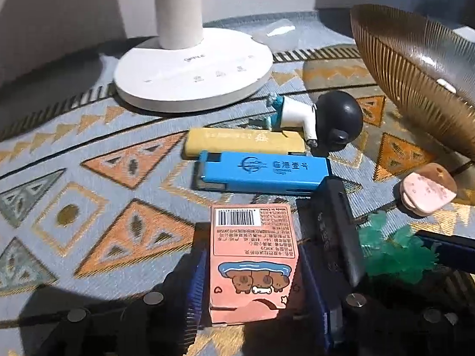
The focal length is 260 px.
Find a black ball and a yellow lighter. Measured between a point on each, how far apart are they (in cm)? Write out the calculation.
Black ball: at (338, 120), depth ~ 16.7 cm
Yellow lighter: at (244, 141), depth ~ 16.8 cm
Difference across the image ~ 6.5 cm
Depth difference = 16.8 - 16.7 = 0.1 cm
Straight-line distance = sqrt(difference across the image**2 + depth difference**2) = sqrt(6.5**2 + 0.1**2) = 6.5 cm
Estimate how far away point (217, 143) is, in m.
0.17
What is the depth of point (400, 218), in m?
0.15
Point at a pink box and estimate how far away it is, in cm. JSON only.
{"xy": [254, 264], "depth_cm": 10.8}
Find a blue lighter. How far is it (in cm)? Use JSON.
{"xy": [261, 171], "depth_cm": 15.3}
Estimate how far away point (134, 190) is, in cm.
15.5
